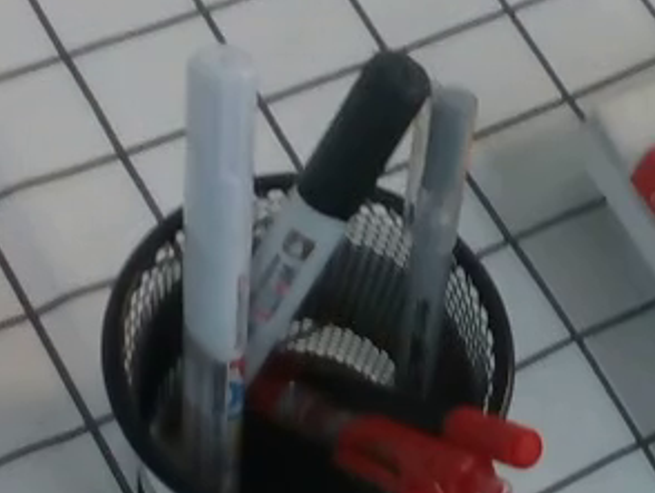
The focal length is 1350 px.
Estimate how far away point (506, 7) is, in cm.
46.2
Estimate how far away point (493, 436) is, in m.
0.280
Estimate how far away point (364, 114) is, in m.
0.279
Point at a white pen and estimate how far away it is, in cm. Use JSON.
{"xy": [219, 199], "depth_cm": 28.2}
